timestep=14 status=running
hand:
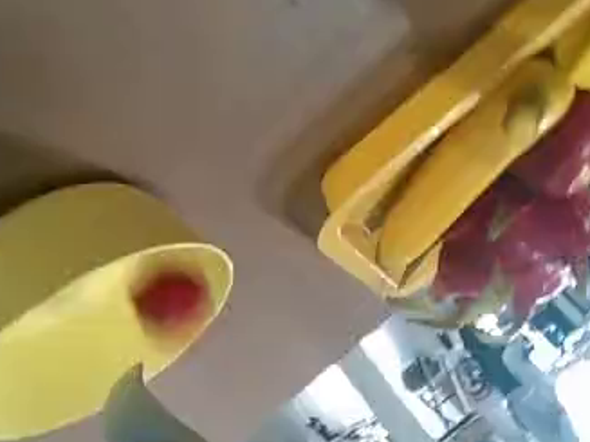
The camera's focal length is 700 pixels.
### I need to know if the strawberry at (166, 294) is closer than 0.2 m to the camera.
No.

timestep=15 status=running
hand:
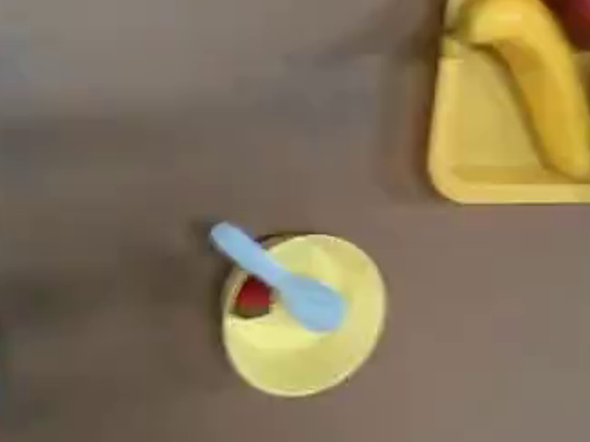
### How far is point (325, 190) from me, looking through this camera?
Estimated at 0.515 m.

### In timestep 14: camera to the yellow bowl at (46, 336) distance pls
Its depth is about 0.304 m.

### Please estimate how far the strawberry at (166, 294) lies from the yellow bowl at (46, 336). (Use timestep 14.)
Estimated: 0.057 m.

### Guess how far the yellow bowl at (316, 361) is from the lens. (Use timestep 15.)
It's 0.518 m away.

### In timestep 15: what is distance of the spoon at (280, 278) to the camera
Estimated at 0.477 m.

